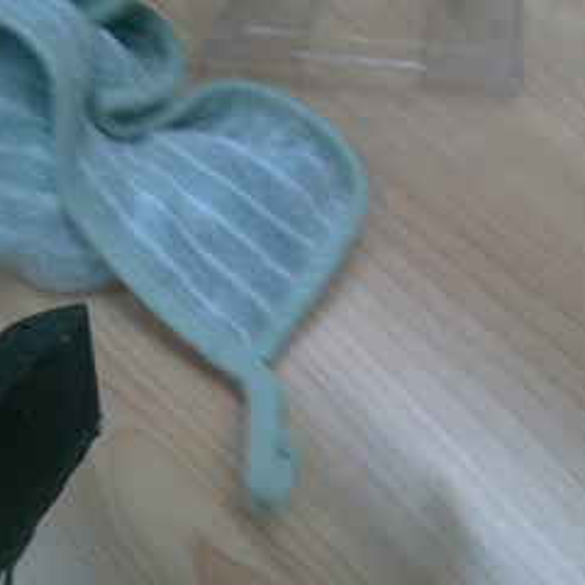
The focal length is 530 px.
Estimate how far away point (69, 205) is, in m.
0.168
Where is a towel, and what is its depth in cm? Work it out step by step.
Position in the image: (191, 196)
Edges: (70, 288), (251, 84)
Apparent size = √((251 - 70)² + (288 - 84)²) = 273 px
Actual size ≈ 10.5 cm
Distance = focal length · actual size / apparent size = 530 · 10.5 / 273 = 20.4 cm
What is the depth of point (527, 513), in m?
0.146
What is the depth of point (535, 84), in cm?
22.8
